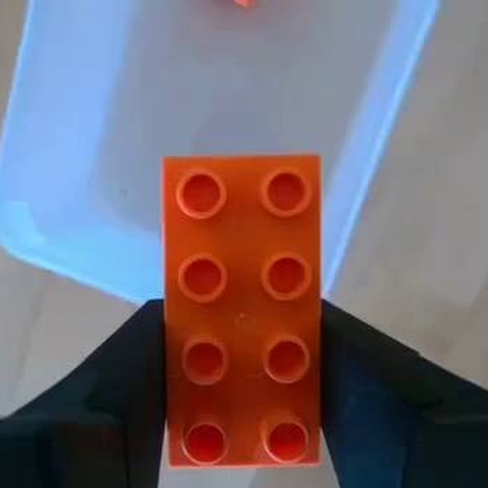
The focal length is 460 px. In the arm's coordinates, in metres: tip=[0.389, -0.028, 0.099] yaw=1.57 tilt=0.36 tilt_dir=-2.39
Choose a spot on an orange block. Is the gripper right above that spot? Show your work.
Orange block: pixel (240, 201)
Spot straight below the gripper: (234, 328)
Error right in the image ≈ 0.003 m
Error up in the image ≈ 0.030 m
Image right, in the arm's axes = (cos(yaw), sin(yaw)) = (cos(1.57), sin(1.57)) = (0.001, 1.000)
Image up, in the arm's axes = (-sin(yaw), cos(yaw)) = (-1.000, 0.001)
Move = error right · image right + error up · image up = 0.003 · (0.001, 1.000) + 0.030 · (-1.000, 0.001) = (-0.030, 0.003) m
Goal = tip + move = (0.389, -0.028) + (-0.030, 0.003) = (0.359, -0.025) m
Distance to move = √((-0.030)² + 0.003²) = 0.030 m
Lined up (within 0.02 m)? 0.030 ≥ 0.02, so no
